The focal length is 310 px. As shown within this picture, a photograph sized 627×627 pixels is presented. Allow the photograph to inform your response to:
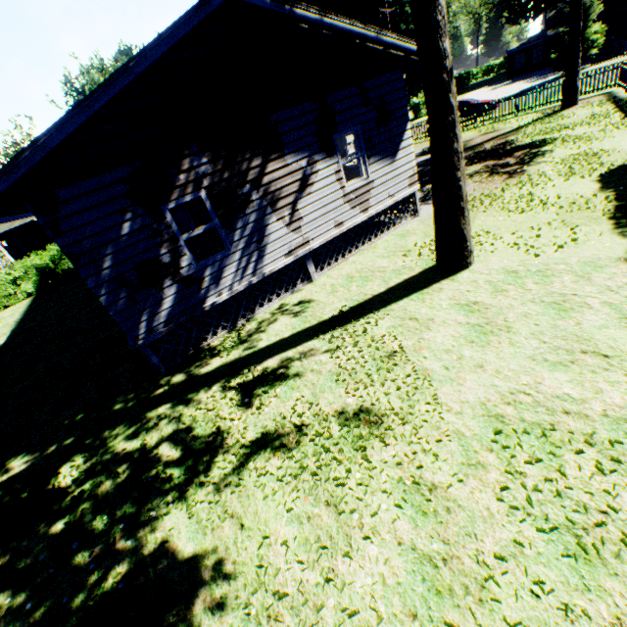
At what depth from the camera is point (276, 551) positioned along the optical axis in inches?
150

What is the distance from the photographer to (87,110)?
545 centimetres

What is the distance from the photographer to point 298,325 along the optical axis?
7.90m

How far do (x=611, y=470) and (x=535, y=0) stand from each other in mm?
85408

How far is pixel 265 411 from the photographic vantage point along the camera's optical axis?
577 cm

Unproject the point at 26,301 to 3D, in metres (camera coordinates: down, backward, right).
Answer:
(-0.84, -21.53, -19.68)

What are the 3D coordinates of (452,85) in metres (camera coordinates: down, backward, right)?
(-4.30, -5.92, 2.62)

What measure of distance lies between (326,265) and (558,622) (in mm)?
8553

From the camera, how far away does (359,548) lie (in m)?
3.56

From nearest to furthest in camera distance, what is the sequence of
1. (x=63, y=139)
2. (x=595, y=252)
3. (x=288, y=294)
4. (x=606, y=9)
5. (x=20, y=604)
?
(x=20, y=604), (x=63, y=139), (x=595, y=252), (x=288, y=294), (x=606, y=9)

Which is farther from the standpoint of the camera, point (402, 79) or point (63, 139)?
point (402, 79)

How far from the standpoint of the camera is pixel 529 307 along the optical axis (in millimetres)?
5879

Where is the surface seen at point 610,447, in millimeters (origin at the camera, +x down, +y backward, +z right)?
(1506, -3531, 3349)

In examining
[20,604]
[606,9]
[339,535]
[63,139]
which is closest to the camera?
[339,535]

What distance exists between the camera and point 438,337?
597 centimetres

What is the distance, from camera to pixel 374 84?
9.00m

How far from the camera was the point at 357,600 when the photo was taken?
10.5 ft

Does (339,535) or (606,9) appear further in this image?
(606,9)

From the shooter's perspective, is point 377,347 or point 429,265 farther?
point 429,265

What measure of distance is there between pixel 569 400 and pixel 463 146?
755 inches

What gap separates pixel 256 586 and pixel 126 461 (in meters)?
3.68

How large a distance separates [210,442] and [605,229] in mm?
9638

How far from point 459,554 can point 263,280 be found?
23.7 feet
